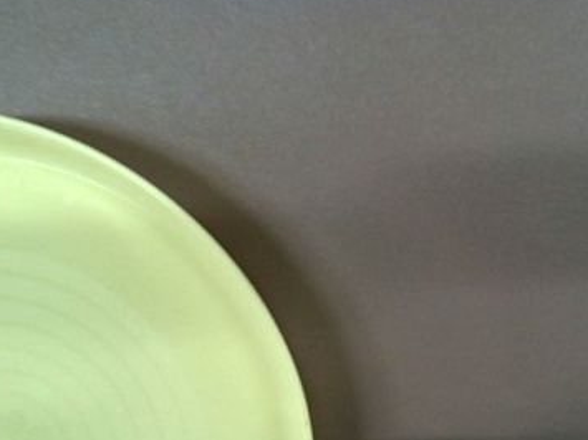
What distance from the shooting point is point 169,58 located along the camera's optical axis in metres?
0.157

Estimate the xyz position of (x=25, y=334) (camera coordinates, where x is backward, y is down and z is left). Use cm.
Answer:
(-16.7, 2.9, 6.7)

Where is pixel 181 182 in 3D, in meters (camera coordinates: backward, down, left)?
(-0.160, -0.009, 0.027)

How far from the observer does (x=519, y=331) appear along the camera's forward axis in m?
0.146

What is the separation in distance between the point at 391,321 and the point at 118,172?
0.072 metres

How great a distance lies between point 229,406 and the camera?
0.156 m

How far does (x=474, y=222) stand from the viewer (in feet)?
0.478

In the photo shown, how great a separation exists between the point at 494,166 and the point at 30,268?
115mm

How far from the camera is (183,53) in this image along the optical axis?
156 mm

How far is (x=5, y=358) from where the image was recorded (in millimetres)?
169

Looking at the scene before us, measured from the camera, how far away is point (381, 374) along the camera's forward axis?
15.5 centimetres

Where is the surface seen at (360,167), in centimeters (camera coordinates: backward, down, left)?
(-15.0, -1.2, -1.6)

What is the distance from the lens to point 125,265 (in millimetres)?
158

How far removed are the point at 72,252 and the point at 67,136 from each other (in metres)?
0.029

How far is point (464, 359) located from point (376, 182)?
0.156ft

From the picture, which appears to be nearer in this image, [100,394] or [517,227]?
[517,227]

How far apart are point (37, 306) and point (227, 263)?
5.3cm

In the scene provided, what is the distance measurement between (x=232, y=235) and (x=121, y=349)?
4.0cm

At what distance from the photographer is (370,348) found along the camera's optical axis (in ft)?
0.507

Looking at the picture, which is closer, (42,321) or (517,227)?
(517,227)
